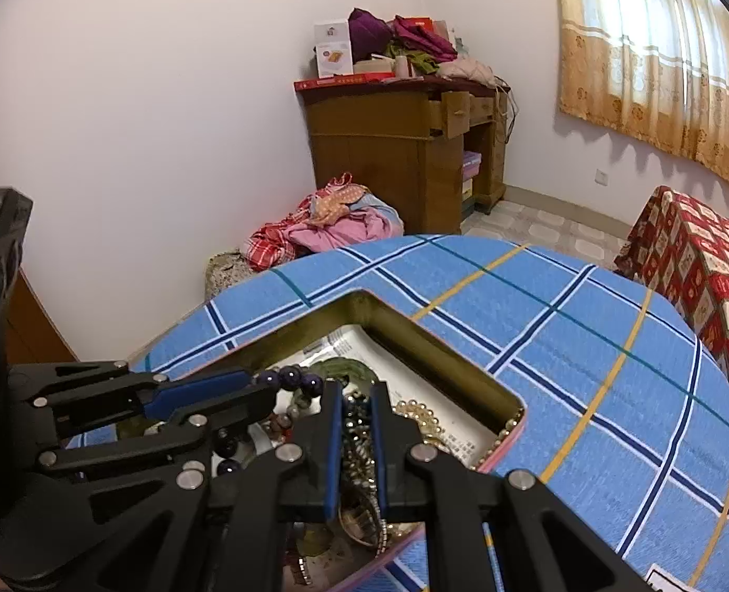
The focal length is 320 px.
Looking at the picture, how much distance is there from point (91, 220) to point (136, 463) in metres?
1.054

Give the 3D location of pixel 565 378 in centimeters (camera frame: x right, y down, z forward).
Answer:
(14.9, 5.9, 19.8)

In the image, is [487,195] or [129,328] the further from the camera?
[487,195]

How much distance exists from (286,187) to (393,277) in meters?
1.162

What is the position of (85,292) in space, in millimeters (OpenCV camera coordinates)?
(-920, -24, 763)

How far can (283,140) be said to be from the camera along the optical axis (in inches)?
47.47

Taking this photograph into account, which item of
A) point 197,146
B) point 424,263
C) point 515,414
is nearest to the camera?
point 515,414

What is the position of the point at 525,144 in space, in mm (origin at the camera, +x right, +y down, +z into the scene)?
(1061, -1004, 1749)

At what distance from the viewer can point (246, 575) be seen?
0.037 meters

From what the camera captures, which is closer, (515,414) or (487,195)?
(515,414)

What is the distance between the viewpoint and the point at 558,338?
0.226m

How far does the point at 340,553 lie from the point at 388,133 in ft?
3.913

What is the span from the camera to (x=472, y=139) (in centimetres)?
158.1

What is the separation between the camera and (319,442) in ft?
0.279

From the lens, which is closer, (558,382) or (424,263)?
(558,382)

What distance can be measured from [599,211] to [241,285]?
7.243 feet

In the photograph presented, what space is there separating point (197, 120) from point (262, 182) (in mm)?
390

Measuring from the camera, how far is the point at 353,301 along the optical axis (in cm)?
23.7

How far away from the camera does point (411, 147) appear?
1.046 meters

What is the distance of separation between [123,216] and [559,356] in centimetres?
114.9

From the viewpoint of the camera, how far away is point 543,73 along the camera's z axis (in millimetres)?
1371

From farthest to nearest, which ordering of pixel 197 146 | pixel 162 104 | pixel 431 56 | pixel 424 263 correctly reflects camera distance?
pixel 431 56 > pixel 197 146 > pixel 162 104 > pixel 424 263

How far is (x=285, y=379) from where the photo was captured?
0.161 metres
